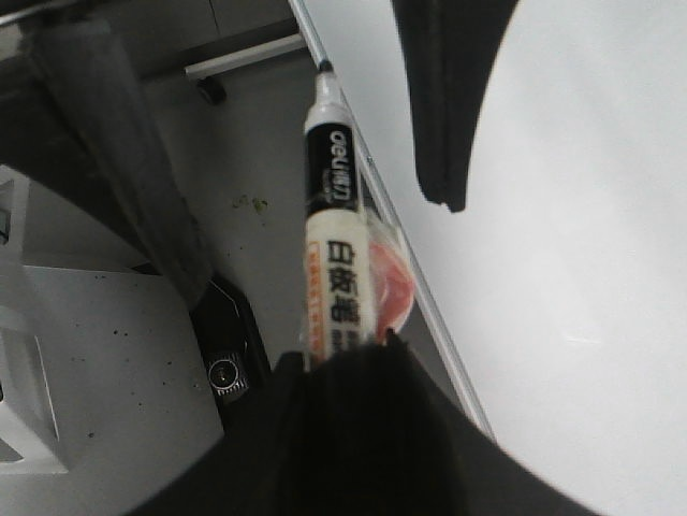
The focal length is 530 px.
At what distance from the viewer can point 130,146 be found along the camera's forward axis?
120 millimetres

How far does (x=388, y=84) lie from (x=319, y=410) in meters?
0.399

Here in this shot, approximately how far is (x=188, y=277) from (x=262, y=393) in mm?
55

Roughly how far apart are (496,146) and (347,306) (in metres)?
0.287

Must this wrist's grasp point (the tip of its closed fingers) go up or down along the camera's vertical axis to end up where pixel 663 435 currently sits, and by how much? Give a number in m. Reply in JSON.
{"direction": "down", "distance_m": 0.078}

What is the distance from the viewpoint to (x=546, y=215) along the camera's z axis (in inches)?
13.72

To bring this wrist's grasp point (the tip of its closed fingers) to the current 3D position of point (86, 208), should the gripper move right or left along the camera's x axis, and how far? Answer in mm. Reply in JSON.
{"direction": "left", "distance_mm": 63}

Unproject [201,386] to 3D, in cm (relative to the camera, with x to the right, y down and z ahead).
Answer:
(-22.3, 22.6, 85.2)

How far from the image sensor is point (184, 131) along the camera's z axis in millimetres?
1222

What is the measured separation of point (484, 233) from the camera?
38.8cm

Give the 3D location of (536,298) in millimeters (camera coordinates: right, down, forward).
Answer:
(133, 36, 361)

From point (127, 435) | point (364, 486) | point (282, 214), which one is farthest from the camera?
point (282, 214)

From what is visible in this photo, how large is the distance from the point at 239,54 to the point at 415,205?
952mm

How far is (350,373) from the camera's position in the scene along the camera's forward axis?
101mm

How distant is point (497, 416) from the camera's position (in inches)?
15.66

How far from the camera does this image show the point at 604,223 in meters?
0.320

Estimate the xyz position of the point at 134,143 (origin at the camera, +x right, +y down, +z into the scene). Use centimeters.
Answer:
(-4.7, -2.3, 12.1)

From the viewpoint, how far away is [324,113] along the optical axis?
149 mm

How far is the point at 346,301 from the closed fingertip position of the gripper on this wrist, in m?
0.020

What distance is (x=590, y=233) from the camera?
0.328 m

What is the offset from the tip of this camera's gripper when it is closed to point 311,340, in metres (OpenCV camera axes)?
(-0.009, -0.011, 0.000)

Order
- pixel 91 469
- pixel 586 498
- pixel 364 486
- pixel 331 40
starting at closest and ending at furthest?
1. pixel 364 486
2. pixel 586 498
3. pixel 331 40
4. pixel 91 469

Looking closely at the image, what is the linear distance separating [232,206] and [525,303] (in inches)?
35.48

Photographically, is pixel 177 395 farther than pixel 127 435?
Yes

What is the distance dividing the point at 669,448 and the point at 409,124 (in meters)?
0.284

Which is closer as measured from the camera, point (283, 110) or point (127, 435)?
point (127, 435)

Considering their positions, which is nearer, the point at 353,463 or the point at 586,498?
the point at 353,463
